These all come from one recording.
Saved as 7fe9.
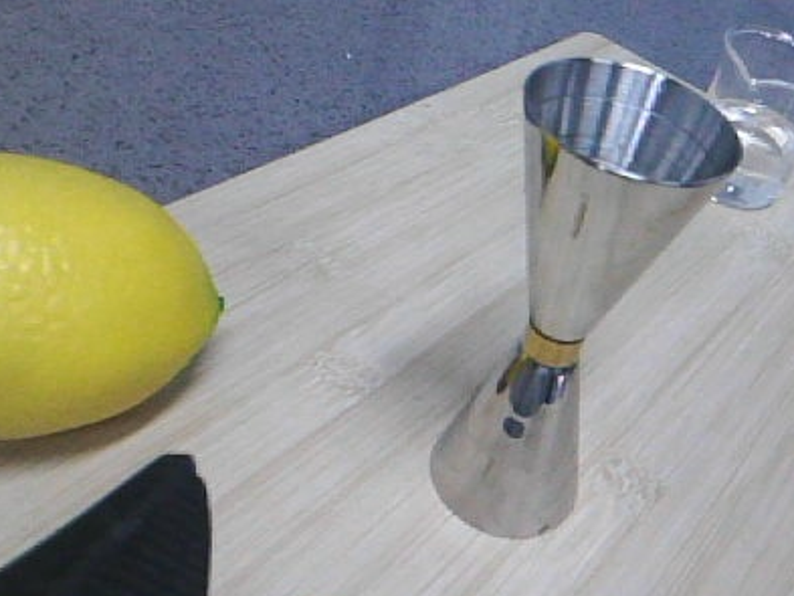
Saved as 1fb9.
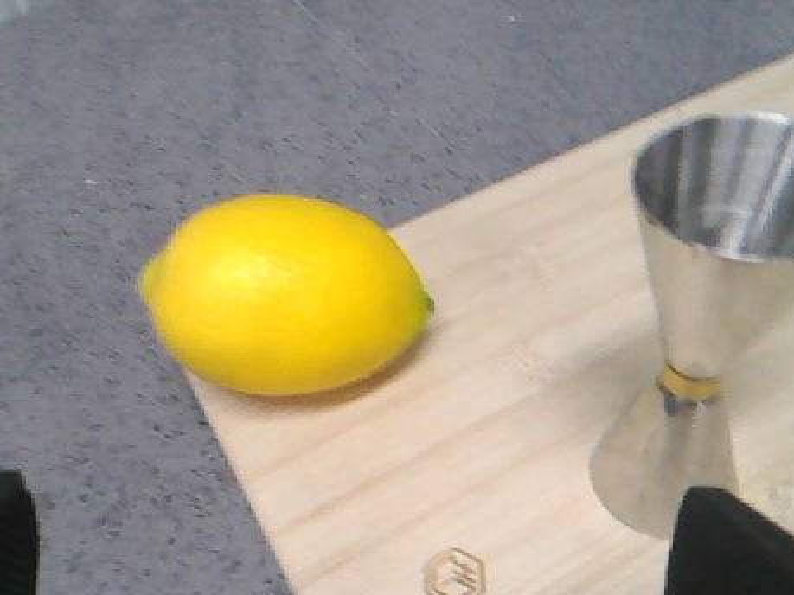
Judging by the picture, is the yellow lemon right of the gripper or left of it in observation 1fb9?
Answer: left
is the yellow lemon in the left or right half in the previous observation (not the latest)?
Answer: left
